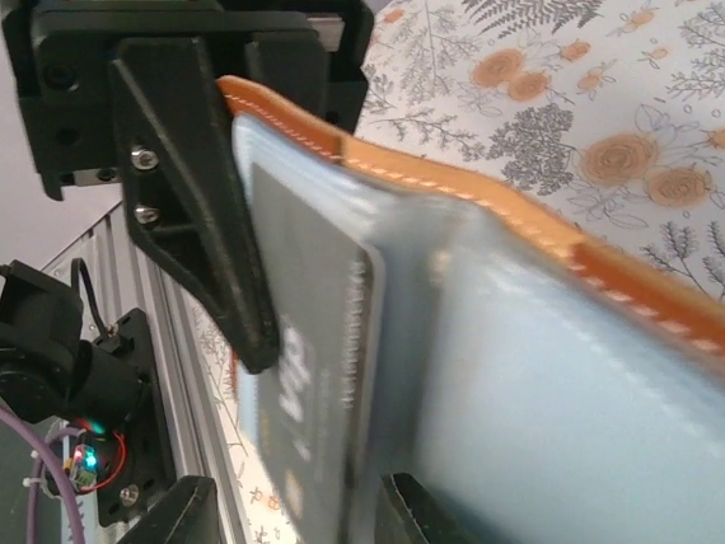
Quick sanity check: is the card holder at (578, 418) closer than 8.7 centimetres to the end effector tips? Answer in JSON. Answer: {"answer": true}
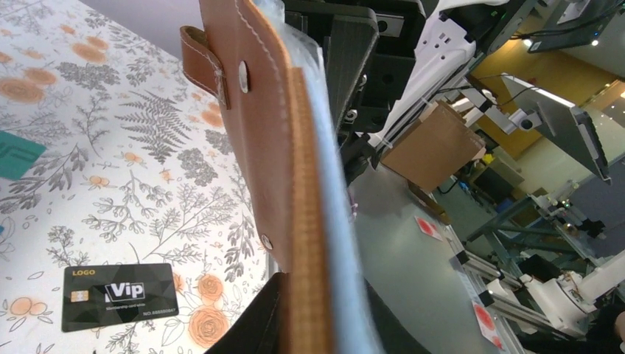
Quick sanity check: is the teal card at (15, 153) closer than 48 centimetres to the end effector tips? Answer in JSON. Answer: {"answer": true}
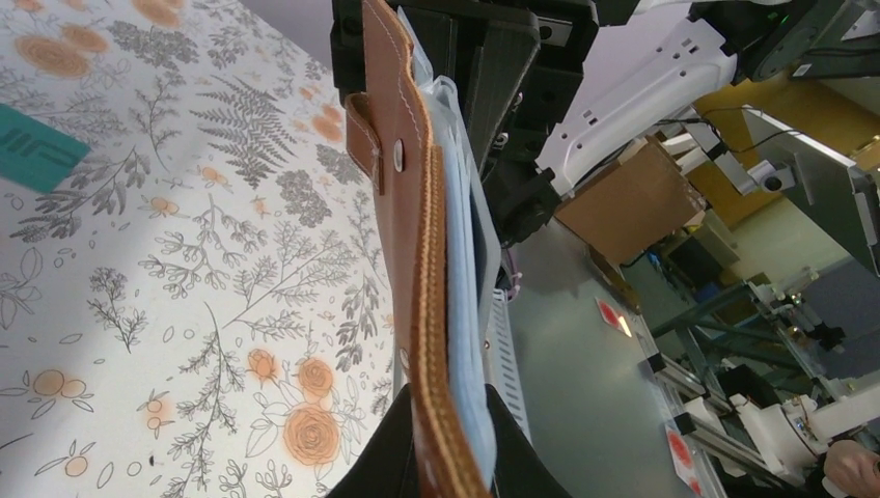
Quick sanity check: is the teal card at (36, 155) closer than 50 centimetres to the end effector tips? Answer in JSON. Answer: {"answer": true}
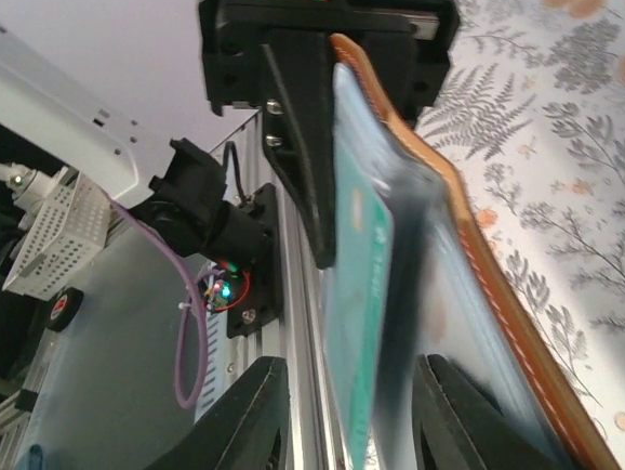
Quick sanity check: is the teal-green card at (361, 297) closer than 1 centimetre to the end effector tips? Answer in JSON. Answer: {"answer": false}
